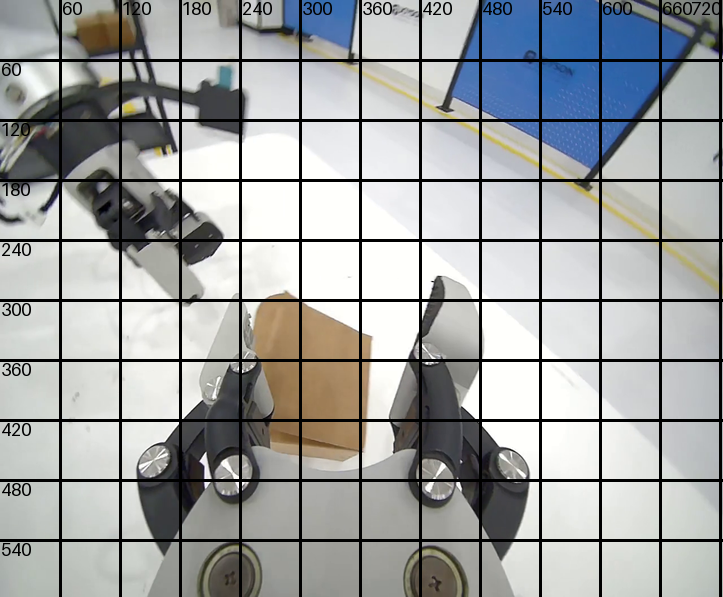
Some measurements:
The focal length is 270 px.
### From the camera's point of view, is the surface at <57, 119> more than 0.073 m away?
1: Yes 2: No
1

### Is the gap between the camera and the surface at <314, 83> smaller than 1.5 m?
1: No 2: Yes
1

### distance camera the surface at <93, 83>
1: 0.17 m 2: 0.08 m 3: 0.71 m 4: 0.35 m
1

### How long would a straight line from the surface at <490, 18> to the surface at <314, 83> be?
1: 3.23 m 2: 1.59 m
2

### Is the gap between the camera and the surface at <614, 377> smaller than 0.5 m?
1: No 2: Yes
1

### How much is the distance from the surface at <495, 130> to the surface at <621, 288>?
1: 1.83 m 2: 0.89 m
1

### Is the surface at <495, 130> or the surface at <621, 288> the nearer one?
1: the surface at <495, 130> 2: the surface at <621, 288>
2

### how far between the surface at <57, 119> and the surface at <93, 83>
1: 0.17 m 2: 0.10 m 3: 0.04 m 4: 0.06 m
3

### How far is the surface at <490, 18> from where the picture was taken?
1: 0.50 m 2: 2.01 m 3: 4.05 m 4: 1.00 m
2

